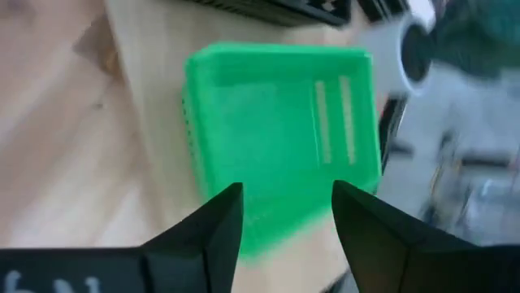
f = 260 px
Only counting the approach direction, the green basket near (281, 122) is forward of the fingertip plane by 5.7 inches.
